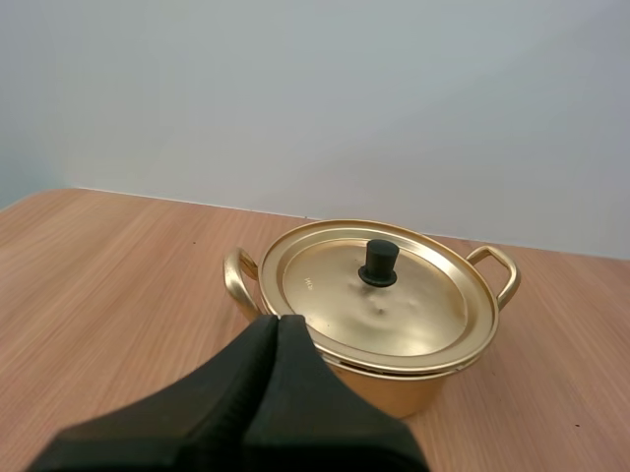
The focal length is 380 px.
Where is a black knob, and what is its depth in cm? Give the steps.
Position in the image: (378, 264)
Edge pixels: (377, 286), (380, 239)
Apparent size = √((380 − 377)² + (286 − 239)²) = 47 px
Real size ≈ 3.2 cm
Depth = focal length × real size ÷ apparent size = 380 × 3.2 ÷ 47 = 25.9 cm
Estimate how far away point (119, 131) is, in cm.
45.0
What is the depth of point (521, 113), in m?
0.42
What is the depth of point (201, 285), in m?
0.36
